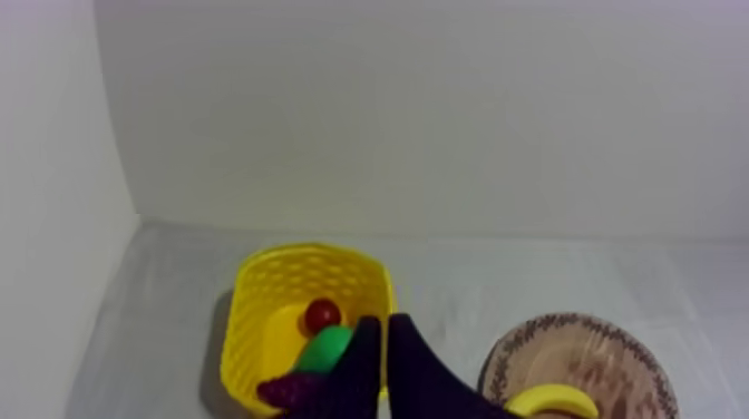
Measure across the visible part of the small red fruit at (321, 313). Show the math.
True size ≈ 4.7 cm
Edge pixels: (305, 321), (337, 307)
Apparent size = √((337 − 305)² + (321 − 307)²) = 35 px
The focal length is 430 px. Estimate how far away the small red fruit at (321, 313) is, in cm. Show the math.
Depth = focal length × true size ÷ apparent size = 430 × 4.7 ÷ 35 = 57.7 cm
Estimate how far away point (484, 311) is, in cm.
62.7
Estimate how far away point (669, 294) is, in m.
0.666
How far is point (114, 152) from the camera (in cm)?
58.0
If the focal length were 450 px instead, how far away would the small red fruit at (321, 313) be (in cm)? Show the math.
Depth = focal length × true size ÷ apparent size = 450 × 4.7 ÷ 35 = 60.4 cm
